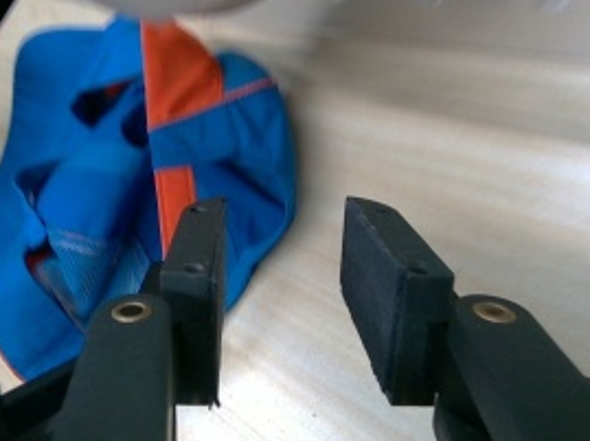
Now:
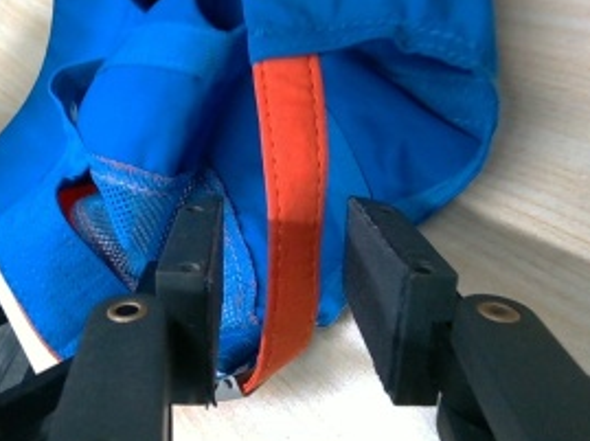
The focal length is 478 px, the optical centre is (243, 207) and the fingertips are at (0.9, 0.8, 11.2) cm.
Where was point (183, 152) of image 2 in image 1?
[114, 224]
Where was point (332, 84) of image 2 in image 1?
[199, 183]
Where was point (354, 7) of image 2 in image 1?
[211, 140]
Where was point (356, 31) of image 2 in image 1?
[212, 153]
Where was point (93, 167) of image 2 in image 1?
[50, 237]
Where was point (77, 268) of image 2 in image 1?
[38, 311]
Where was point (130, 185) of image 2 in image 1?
[78, 248]
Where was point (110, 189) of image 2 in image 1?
[64, 252]
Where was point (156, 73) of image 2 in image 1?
[96, 173]
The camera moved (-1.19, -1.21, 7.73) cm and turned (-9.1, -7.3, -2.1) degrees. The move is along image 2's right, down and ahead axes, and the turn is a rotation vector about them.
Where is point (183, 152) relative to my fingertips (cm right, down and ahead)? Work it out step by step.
In image 1: (114, 224)
Lens distortion: small
Corrected for the turn = (114, 224) rotated by (9.1, 7.3, 2.1) degrees = (178, 145)
Disparity in y = 145 − 152 = -7 px, too small to triangulate
Depth by eye ≈ 13.5 cm
Right of the camera = (x − centre x) × depth / focal length = (183 − 243) × 13.5 / 478 = -1.7 cm
Down from the camera = (y − centre y) × depth / focal length = (152 − 207) × 13.5 / 478 = -1.6 cm
Offset = (right, down, depth) − fingertips = (-1.7, -1.6, 13.5) − (0.9, 0.8, 11.2) = (-2.6, -2.4, 2.3) cm
Between the fingers? no
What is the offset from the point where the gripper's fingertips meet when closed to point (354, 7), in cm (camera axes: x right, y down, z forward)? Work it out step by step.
In image 1: (211, 140)
Lens distortion: small
Corrected for the turn = (211, 140) rotated by (9.1, 7.3, 2.1) degrees = (276, 60)
Disparity in x = 276 − 354 = -78 px
Pixels from centre = 276 − 243 = 33 px
Depth = (focal length × move right − pixels from centre × move ahead) / disparity = (478 × (-1.19) − 33 × 7.73) / (-78) = (-568.82 − 255.09) / (-78) = -823.91 / (-78) = 10.6 cm
Right of the camera = (x − centre x) × depth / focal length = (354 − 243) × 10.6 / 478 = 2.5 cm
Down from the camera = (y − centre y) × depth / focal length = (7 − 207) × 10.6 / 478 = -4.4 cm
Offset = (right, down, depth) − fingertips = (2.5, -4.4, 10.6) − (0.9, 0.8, 11.2) = (1.6, -5.2, -0.6) cm
Between the fingers? no
